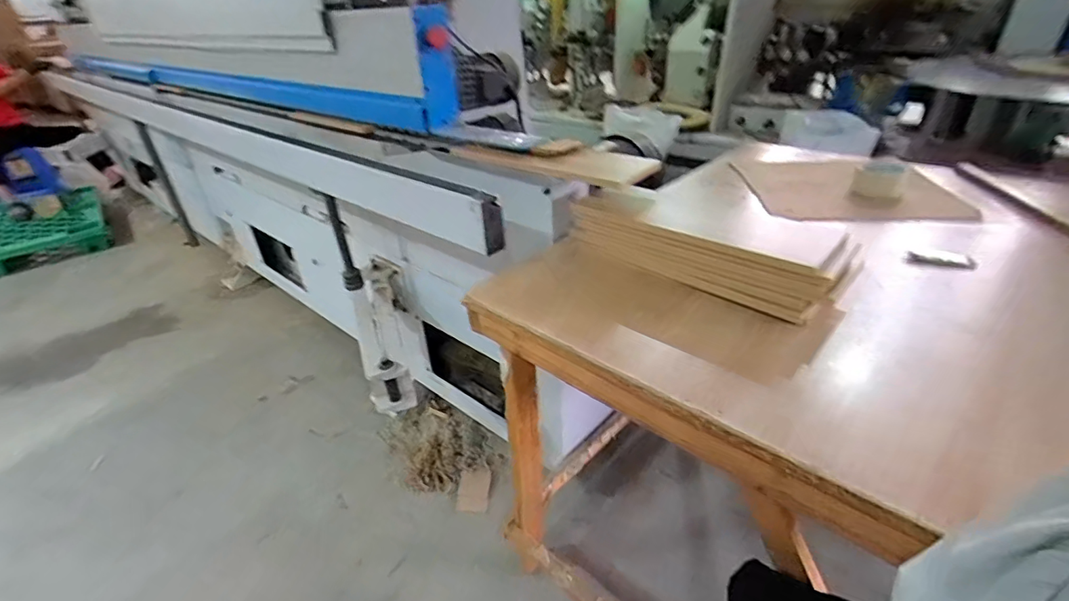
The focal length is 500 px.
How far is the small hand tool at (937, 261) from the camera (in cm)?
73.6
